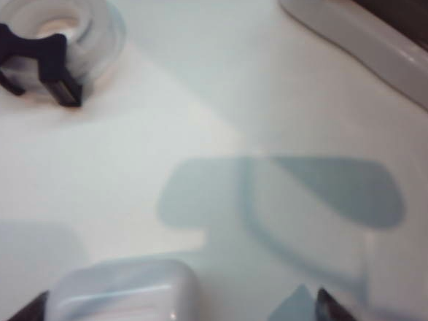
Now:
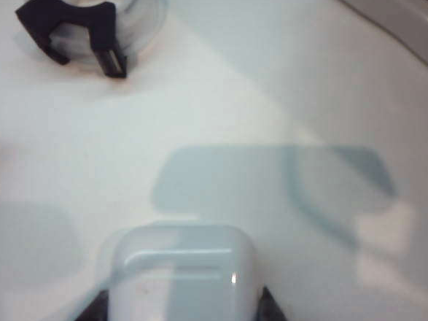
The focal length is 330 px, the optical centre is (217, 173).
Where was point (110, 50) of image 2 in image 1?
[59, 81]
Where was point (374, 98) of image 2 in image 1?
[330, 119]
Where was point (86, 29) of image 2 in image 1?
[36, 61]
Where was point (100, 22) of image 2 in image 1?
[49, 54]
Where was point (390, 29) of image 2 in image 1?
[346, 48]
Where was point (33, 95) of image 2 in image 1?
out of view
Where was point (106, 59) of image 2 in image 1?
[57, 89]
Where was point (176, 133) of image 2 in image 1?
[130, 161]
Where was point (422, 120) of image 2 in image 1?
[380, 139]
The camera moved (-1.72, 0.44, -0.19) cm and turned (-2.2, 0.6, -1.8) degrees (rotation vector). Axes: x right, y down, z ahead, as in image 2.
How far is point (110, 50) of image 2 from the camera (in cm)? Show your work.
Match in image 1: (59, 81)
Lens distortion: small
Without the rotation = (59, 81) rotated by (2.2, -0.6, 1.8) degrees = (56, 62)
Disparity in x = 56 - 110 = -54 px
Pixels from centre = 56 - 217 = -161 px
Depth = (focal length · move right - pixels from centre · move ahead) / disparity = (330 · (-1.72) - (-161) · (-0.19)) / (-54) = (-567.6 - 30.59) / (-54) = -598.19 / (-54) = 11.1 cm
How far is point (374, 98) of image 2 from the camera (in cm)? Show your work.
Match in image 1: (330, 119)
Lens distortion: small
Without the rotation = (330, 119) rotated by (2.2, -0.6, 1.8) degrees = (329, 110)
Disparity in x = 329 - 374 = -45 px
Pixels from centre = 329 - 217 = 112 px
Depth = (focal length · move right - pixels from centre · move ahead) / disparity = (330 · (-1.72) - 112 · (-0.19)) / (-45) = (-567.6 - (-21.28)) / (-45) = -546.32 / (-45) = 12.1 cm
